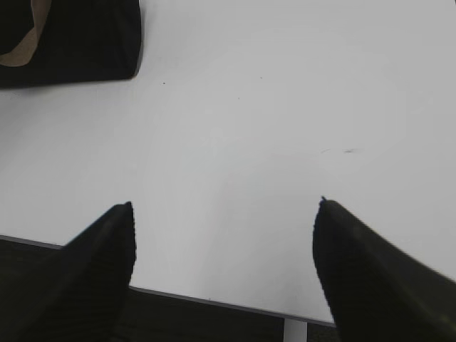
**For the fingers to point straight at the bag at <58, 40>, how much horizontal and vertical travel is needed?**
18.1 centimetres to the left, then 2.9 centimetres up.

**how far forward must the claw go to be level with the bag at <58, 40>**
31.7 centimetres.

